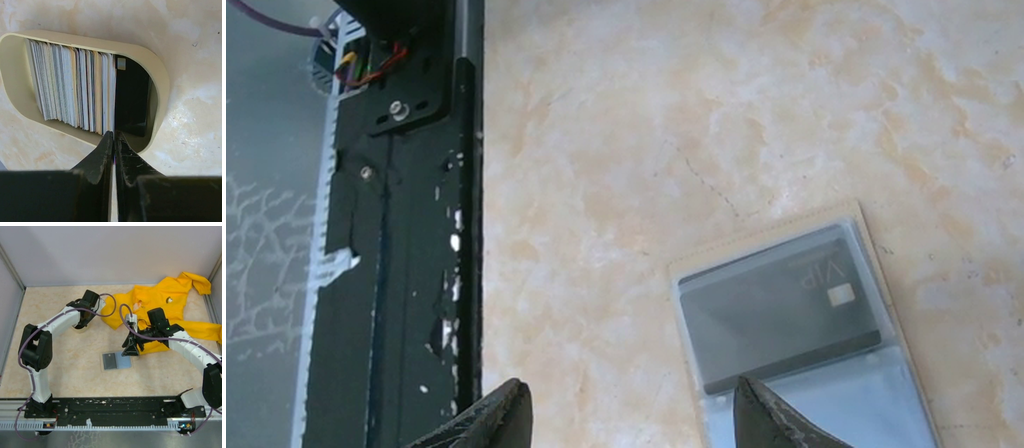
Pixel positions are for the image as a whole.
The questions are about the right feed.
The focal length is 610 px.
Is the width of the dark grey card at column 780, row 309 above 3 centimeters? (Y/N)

Y

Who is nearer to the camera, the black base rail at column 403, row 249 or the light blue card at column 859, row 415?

light blue card

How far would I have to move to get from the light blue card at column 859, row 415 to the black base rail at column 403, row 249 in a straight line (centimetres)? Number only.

30.2

